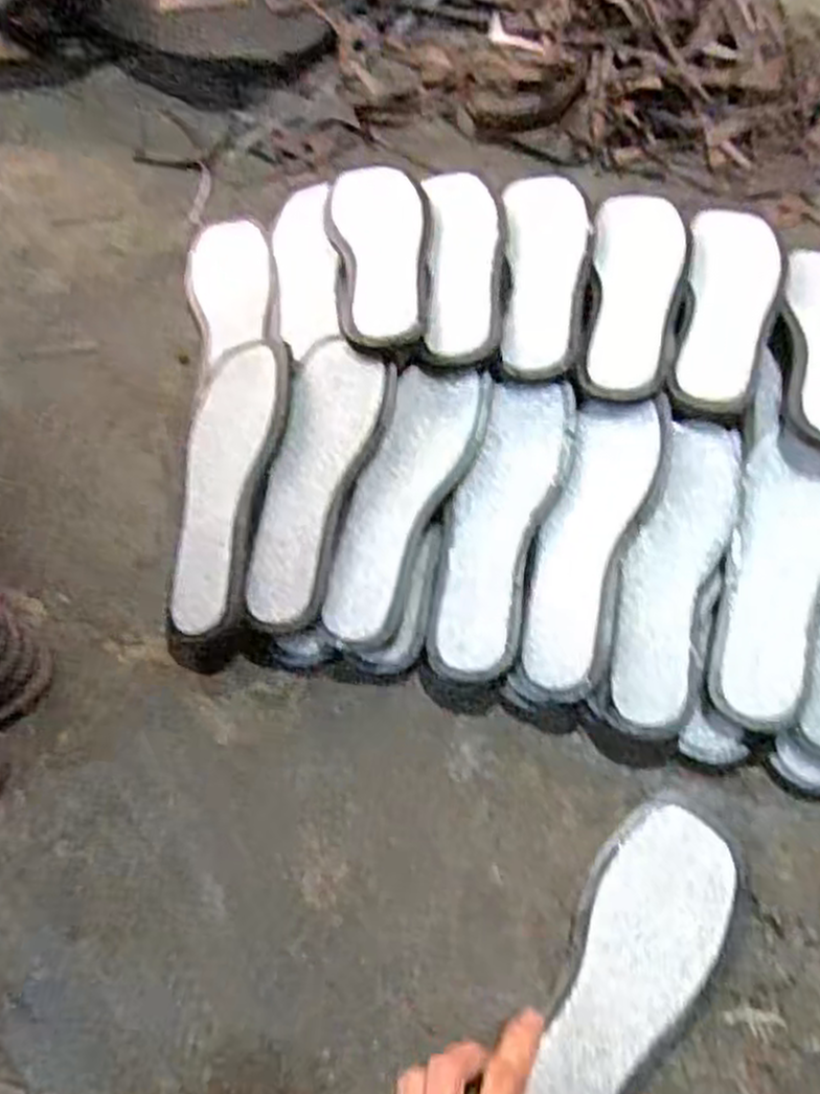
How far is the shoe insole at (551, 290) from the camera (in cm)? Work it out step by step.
Endpoints: (546, 176), (545, 380)
Real size ≈ 16.3 cm
Size in the image = √((546 - 545)² + (380 - 176)²) = 204 px
Focal length ≈ 830 px
Distance from the camera = focal length · real size / size in the image = 830 · 16.3 / 204 = 66.3 cm
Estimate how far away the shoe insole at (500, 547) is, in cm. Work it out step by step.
Endpoints: (537, 385), (453, 677)
Real size ≈ 21.7 cm
Size in the image = √((537 - 453)² + (677 - 385)²) = 304 px
Distance from the camera = focal length · real size / size in the image = 830 · 21.7 / 304 = 59.2 cm
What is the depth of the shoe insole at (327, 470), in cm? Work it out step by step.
Endpoints: (353, 348), (260, 630)
Real size ≈ 21.4 cm
Size in the image = √((353 - 260)² + (630 - 348)²) = 297 px
Distance from the camera = focal length · real size / size in the image = 830 · 21.4 / 297 = 59.8 cm
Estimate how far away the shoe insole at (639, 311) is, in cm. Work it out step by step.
Endpoints: (646, 196), (623, 403)
Real size ≈ 16.4 cm
Size in the image = √((646 - 623)² + (403 - 196)²) = 208 px
Distance from the camera = focal length · real size / size in the image = 830 · 16.4 / 208 = 65.4 cm
